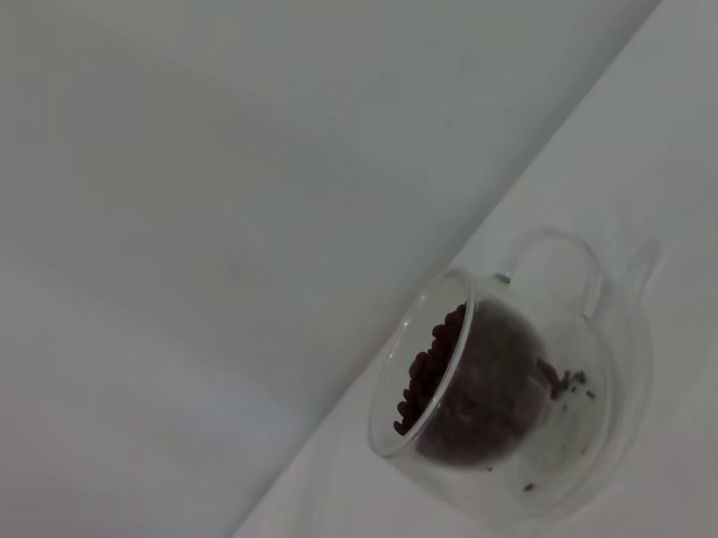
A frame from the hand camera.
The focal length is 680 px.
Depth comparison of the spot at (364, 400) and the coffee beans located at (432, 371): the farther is the spot at (364, 400).
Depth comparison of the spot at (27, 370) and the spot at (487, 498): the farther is the spot at (27, 370).
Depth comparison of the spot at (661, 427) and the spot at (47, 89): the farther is the spot at (47, 89).
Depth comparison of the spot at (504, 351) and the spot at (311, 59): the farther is the spot at (311, 59).
